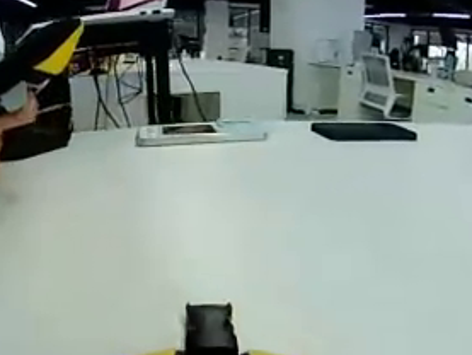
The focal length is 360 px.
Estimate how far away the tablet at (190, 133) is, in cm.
45.1
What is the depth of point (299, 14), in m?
4.19
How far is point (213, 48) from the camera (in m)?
5.27
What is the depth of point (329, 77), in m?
4.32
